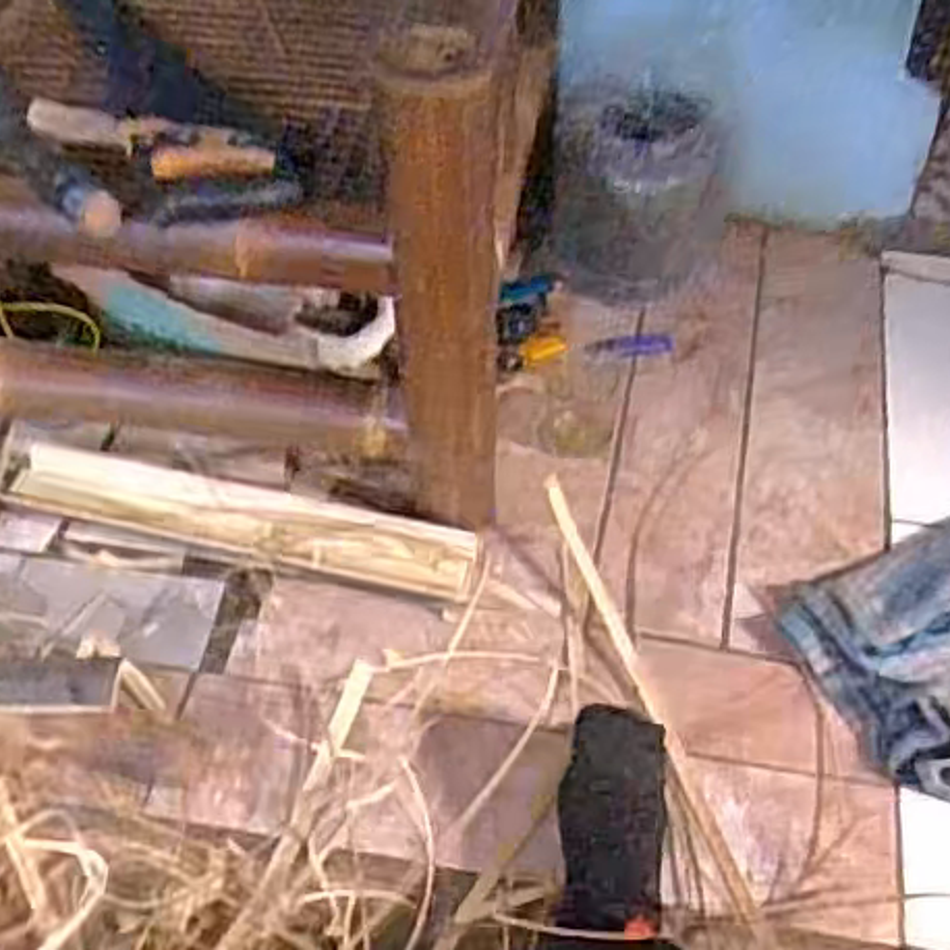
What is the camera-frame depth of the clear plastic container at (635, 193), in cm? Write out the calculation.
Edge pixels: (627, 84), (627, 304)
True size parallel to the image plane ≈ 23.7 cm
Size in the image = 304 − 84 = 220 px
Focal length ≈ 1150 px
Distance from the camera = focal length × true size ÷ size in the image = 1150 × 23.7 ÷ 220 = 123.9 cm
